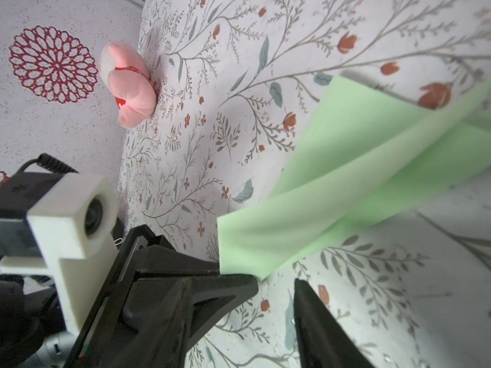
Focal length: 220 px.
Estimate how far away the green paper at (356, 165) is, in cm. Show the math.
Real size ≈ 7.0 cm
Edges: (323, 96), (382, 220)
Apparent size = √((382 − 323)² + (220 − 96)²) = 137 px
Distance = focal length × real size / apparent size = 220 × 7.0 / 137 = 11.2 cm
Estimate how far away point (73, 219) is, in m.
0.094
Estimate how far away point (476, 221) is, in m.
0.080
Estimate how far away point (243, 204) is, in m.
0.180
